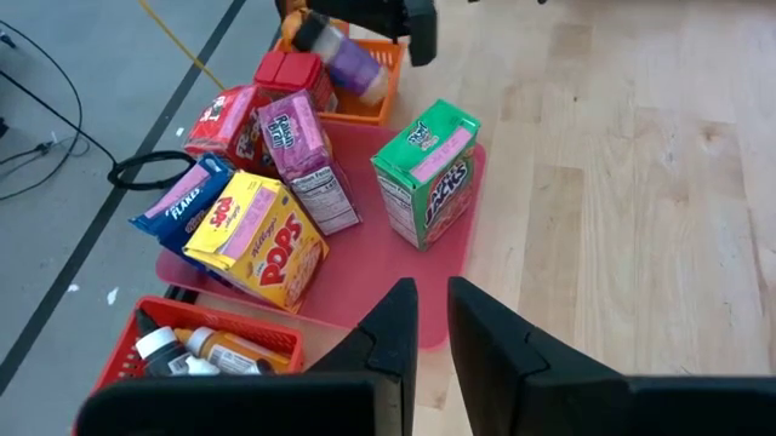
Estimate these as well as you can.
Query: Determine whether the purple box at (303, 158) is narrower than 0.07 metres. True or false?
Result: True.
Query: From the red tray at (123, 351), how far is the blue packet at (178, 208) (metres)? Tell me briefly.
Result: Estimated: 0.138 metres.
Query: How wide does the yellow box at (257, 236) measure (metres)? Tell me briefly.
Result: Around 0.075 metres, I'd say.
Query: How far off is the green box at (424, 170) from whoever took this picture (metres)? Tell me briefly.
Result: It's roughly 0.272 metres from the lens.
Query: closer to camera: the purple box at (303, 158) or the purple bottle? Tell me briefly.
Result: The purple box is the nearer one.
